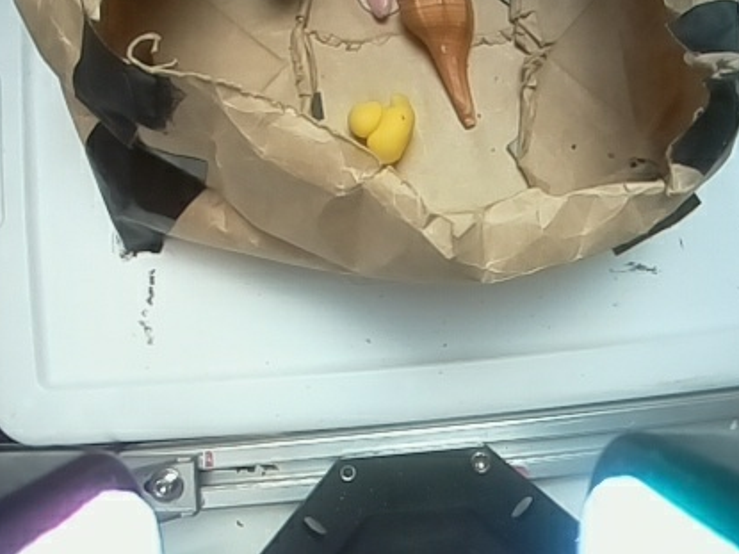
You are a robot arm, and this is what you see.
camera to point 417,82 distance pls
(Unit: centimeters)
29.4 cm
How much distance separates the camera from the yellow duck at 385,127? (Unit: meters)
0.274 m
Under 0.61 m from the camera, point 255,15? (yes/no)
yes
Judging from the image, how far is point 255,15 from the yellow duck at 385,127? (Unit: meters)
0.092 m
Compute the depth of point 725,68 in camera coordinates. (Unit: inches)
7.1 in
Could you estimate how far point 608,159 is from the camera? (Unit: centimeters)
28.8 cm
